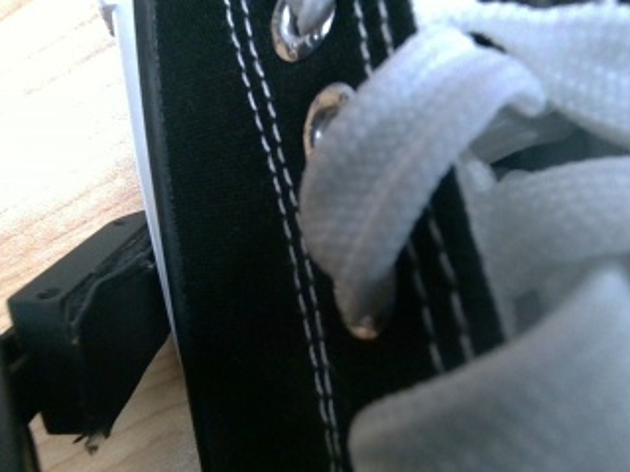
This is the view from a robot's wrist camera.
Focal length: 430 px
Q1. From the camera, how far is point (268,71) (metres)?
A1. 0.061 metres from the camera.

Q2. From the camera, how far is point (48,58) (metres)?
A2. 0.093 metres from the camera.

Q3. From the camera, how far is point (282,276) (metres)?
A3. 0.063 metres from the camera.

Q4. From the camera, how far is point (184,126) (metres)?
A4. 0.067 metres from the camera.

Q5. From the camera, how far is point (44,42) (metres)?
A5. 0.093 metres from the camera.

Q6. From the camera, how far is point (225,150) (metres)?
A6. 0.066 metres from the camera.

